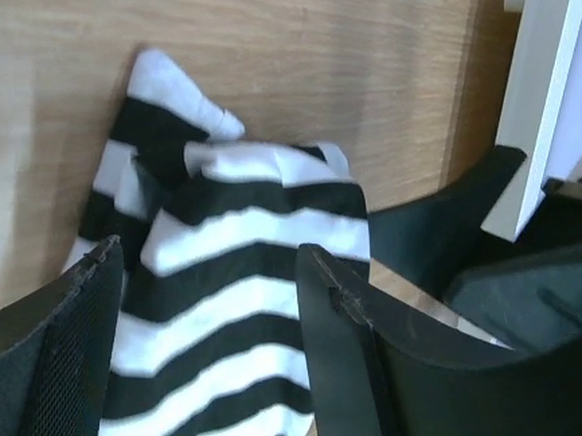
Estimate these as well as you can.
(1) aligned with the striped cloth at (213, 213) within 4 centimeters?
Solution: Yep
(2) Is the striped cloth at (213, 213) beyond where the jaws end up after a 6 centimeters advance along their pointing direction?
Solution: Nope
